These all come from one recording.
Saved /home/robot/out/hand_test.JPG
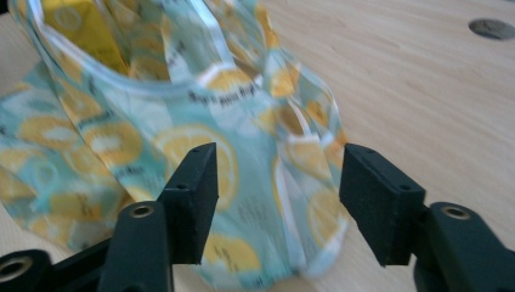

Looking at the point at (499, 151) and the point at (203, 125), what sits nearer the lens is the point at (203, 125).
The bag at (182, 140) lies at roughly 15 cm from the camera.
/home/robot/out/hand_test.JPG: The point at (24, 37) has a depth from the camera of 36 cm.
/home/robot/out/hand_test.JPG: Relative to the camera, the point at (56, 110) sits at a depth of 20 cm.
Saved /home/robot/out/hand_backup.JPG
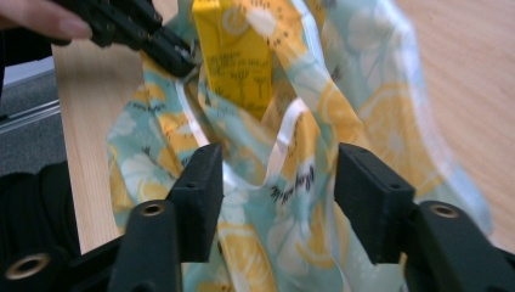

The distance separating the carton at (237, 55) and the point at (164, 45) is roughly 8 cm.
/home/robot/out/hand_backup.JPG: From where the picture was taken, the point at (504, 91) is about 23 cm away.
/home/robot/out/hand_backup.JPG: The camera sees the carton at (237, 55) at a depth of 16 cm.
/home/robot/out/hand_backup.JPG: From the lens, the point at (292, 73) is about 15 cm away.
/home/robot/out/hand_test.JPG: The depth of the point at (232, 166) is 14 cm.
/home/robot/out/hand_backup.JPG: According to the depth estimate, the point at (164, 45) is 21 cm from the camera.
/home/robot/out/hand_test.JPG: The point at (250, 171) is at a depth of 14 cm.
